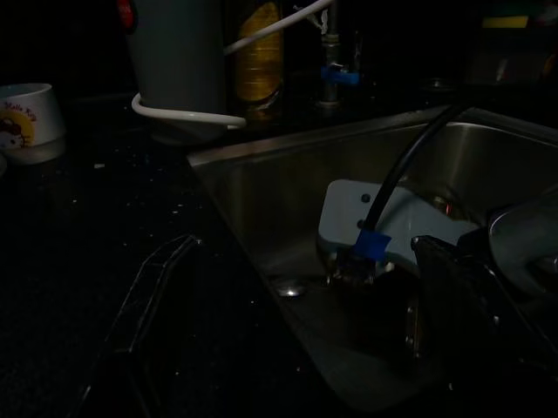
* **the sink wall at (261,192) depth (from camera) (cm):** 50.9
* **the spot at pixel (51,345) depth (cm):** 19.0
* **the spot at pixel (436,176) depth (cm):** 63.5
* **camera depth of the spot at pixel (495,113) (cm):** 59.5
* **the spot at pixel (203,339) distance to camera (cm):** 19.4
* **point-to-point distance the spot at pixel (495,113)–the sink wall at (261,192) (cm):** 42.0
